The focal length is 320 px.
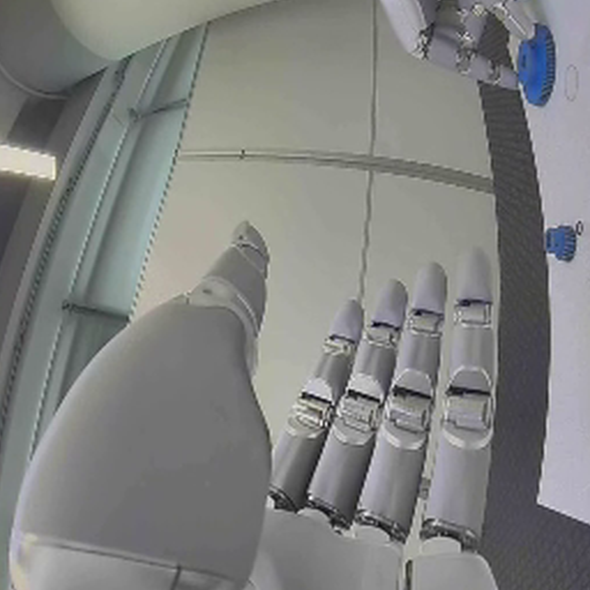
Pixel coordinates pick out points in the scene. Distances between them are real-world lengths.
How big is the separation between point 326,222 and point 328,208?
0.046 meters

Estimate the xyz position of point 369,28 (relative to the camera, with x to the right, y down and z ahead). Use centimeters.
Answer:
(40.0, -104.3, 135.6)

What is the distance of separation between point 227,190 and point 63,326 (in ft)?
4.086

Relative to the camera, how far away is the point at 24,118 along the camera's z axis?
4.945 ft

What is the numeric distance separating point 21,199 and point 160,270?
120.6 centimetres

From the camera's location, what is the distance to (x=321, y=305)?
108.5 centimetres

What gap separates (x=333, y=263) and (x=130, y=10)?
1.481 m

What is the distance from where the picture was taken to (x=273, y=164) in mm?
1268

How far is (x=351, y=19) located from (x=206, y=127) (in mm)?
864

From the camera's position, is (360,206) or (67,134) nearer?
(360,206)

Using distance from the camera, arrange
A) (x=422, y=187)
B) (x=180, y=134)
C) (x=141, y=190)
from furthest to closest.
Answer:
(x=141, y=190) > (x=180, y=134) > (x=422, y=187)

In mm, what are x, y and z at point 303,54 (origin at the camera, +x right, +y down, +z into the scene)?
(68, -936, 1386)

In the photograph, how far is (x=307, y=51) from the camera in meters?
1.384

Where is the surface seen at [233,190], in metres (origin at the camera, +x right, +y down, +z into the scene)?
(-0.248, -0.355, 1.276)

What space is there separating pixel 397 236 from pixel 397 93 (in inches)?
21.34

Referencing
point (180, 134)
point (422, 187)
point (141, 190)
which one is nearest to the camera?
point (422, 187)

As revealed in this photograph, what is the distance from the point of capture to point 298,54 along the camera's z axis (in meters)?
1.390

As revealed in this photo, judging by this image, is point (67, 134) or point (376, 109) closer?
point (376, 109)

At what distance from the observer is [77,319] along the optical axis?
1598mm

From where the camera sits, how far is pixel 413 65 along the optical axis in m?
1.256

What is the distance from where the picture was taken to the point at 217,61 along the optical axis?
149.5cm

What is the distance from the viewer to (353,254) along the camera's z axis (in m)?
1.108

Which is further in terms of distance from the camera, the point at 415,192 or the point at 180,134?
the point at 180,134
